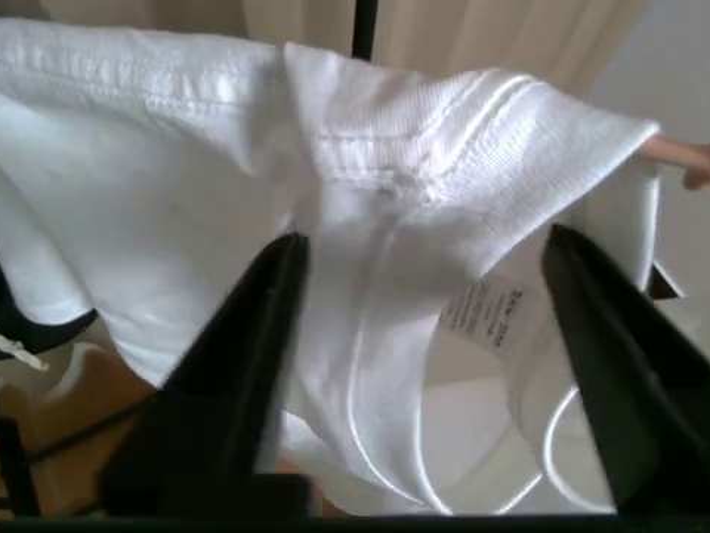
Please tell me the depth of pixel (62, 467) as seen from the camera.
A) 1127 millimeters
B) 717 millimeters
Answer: A) 1127 millimeters
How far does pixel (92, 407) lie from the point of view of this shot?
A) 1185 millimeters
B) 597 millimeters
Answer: A) 1185 millimeters
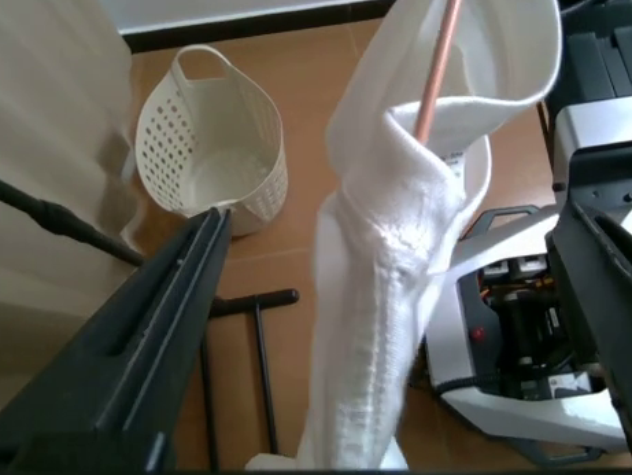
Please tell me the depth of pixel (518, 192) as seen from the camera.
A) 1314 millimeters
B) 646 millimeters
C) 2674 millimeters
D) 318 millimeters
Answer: A) 1314 millimeters
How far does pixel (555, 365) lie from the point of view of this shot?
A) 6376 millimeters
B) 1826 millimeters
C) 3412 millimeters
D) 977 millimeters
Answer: D) 977 millimeters
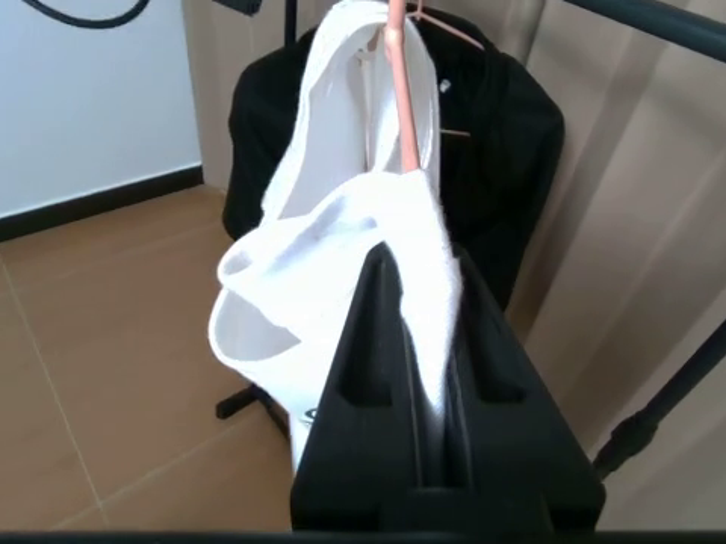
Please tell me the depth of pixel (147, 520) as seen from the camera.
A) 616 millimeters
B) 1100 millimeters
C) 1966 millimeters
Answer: B) 1100 millimeters
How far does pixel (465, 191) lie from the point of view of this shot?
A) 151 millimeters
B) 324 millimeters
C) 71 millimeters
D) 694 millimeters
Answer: D) 694 millimeters
